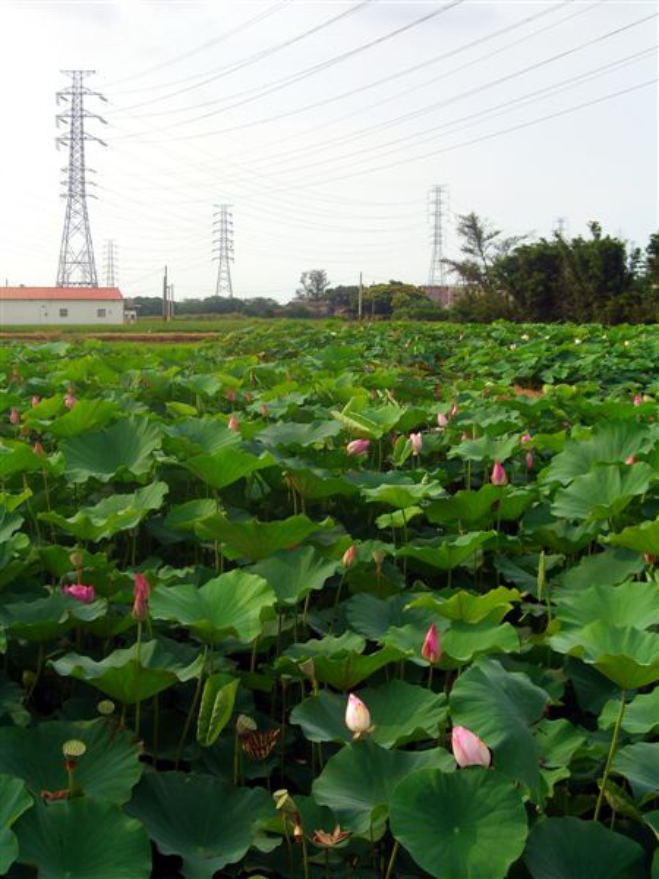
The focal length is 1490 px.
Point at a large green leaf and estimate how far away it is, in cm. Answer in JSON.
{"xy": [384, 709], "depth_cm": 453.8}
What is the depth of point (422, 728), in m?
4.329
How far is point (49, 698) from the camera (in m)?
5.189
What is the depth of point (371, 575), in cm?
549.2
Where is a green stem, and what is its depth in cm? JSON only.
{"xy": [611, 753], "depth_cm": 413.4}
